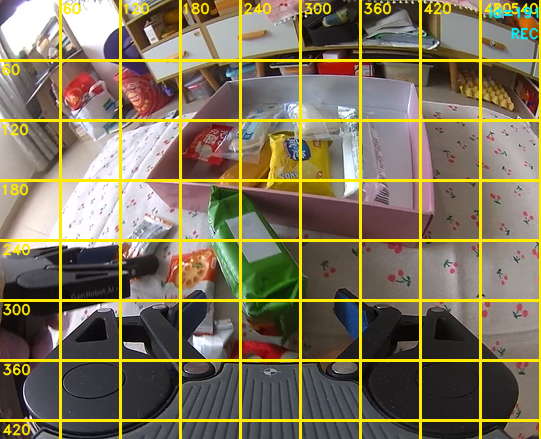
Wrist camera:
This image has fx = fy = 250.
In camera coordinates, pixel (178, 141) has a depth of 26 centimetres.
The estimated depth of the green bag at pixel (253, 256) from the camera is 13 centimetres.
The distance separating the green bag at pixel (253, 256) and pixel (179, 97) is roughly 150 centimetres.
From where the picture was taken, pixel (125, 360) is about 5 centimetres away.
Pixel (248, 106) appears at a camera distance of 33 centimetres.
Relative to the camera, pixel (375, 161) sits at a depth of 20 centimetres.
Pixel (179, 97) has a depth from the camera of 127 centimetres.
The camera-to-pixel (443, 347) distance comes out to 6 centimetres.
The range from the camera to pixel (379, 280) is 17 centimetres.
